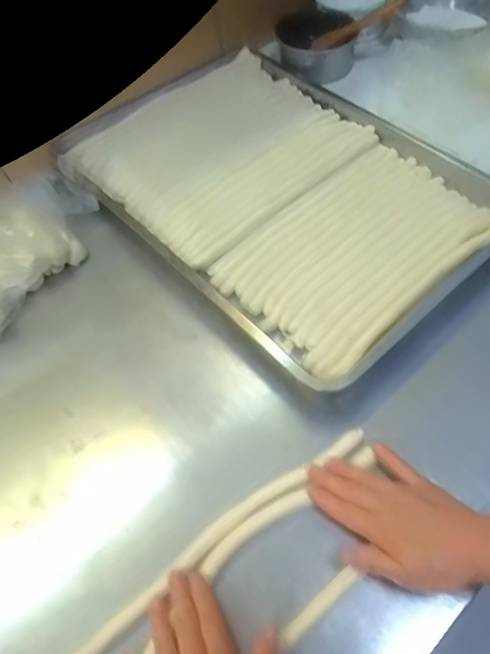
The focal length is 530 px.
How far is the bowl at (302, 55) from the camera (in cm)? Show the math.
Endpoints: (276, 38), (355, 38)
True size: about 13.0 cm
Apparent size = 355 - 276 = 79 px
Distance from the camera = focal length * true size / apparent size = 530 * 13.0 / 79 = 87.2 cm
